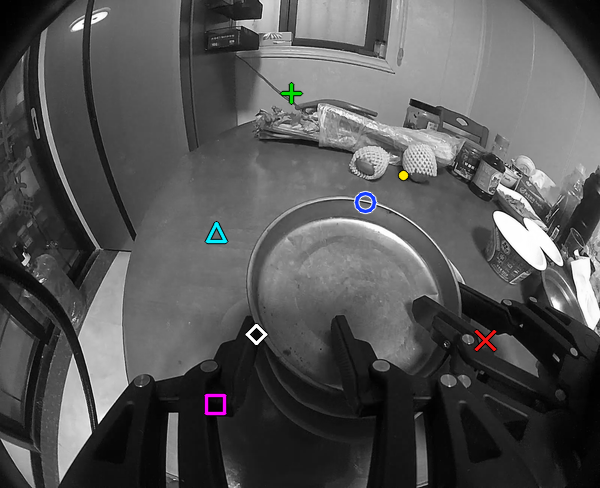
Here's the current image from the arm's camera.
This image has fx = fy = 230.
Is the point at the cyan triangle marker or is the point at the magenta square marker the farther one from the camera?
the point at the cyan triangle marker
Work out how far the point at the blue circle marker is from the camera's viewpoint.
~16.6 centimetres
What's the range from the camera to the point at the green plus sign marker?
~108.0 centimetres
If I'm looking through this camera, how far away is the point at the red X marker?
~8.0 centimetres
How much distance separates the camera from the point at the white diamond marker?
~10.9 centimetres
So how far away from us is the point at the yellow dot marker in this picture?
~36.4 centimetres
